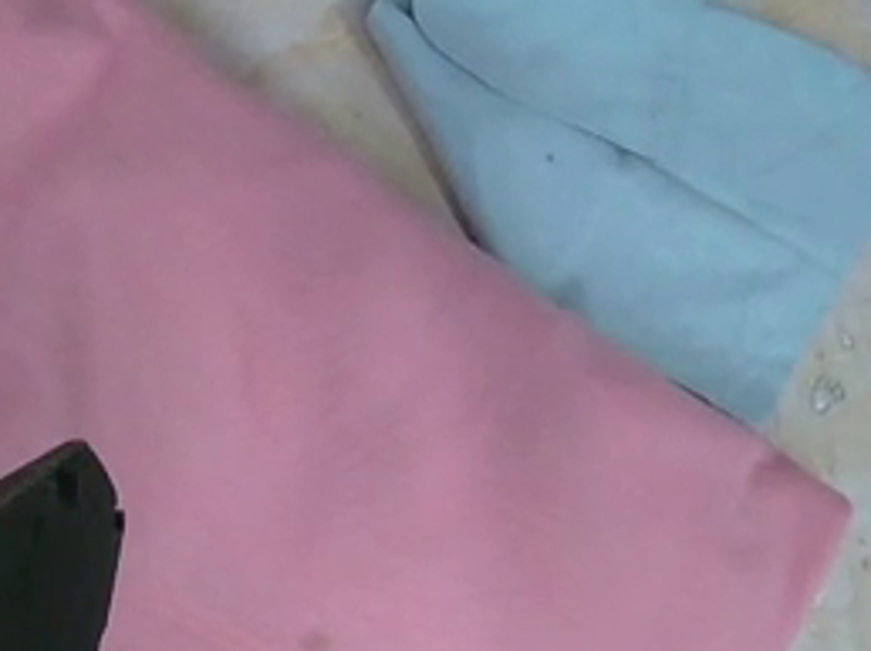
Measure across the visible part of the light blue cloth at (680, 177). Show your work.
Actual span ≈ 13.5 cm
Endpoints: (374, 5), (848, 271)
Span in pixels = √((848 − 374)² + (271 − 5)²) = 544 px
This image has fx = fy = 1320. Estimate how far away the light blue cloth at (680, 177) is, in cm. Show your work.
Depth = focal length × actual span / span in pixels = 1320 × 13.5 / 544 = 32.8 cm
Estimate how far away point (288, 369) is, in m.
0.27
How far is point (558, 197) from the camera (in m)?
0.31
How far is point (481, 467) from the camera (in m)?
0.28
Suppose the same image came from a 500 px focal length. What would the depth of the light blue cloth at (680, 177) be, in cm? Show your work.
Depth = focal length × actual span / span in pixels = 500 × 13.5 / 544 = 12.4 cm
